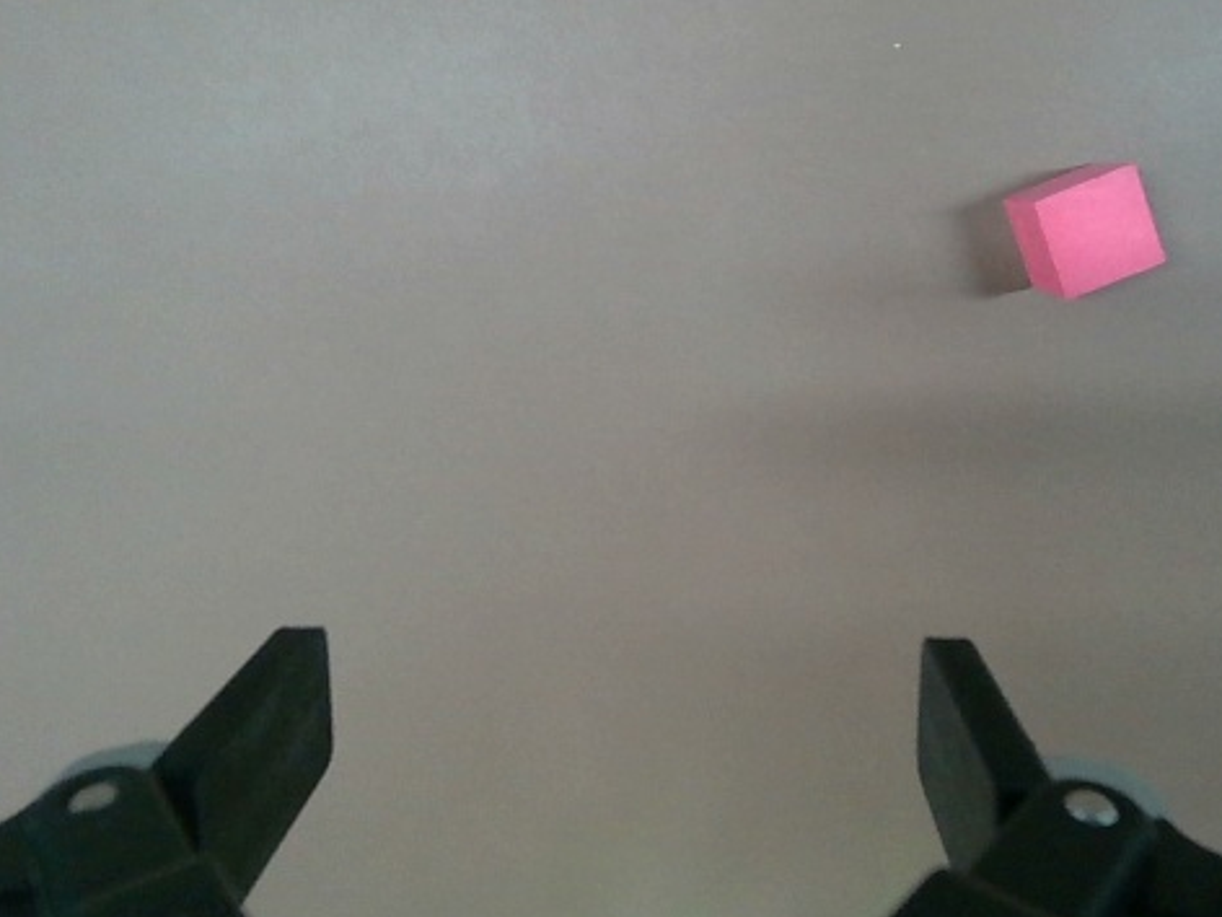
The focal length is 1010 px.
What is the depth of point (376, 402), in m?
0.644
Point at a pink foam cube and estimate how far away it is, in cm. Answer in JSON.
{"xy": [1086, 231], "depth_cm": 55.8}
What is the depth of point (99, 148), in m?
0.627
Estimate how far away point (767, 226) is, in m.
0.621
